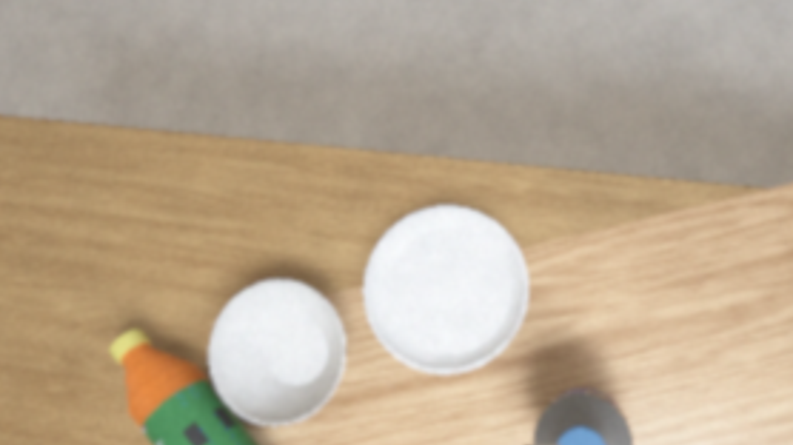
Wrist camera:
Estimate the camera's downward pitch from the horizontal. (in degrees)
72
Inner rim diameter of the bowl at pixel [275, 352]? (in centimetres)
11.1
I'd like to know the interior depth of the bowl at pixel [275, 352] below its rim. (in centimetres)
4.3
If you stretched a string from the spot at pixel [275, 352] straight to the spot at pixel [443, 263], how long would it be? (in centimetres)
16.4
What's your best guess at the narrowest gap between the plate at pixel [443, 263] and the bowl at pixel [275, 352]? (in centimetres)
2.5
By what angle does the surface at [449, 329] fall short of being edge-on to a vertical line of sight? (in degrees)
90
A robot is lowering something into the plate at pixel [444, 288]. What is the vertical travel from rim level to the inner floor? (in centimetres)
1.5
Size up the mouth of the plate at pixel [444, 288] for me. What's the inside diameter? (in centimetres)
12.9
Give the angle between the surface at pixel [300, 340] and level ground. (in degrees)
1
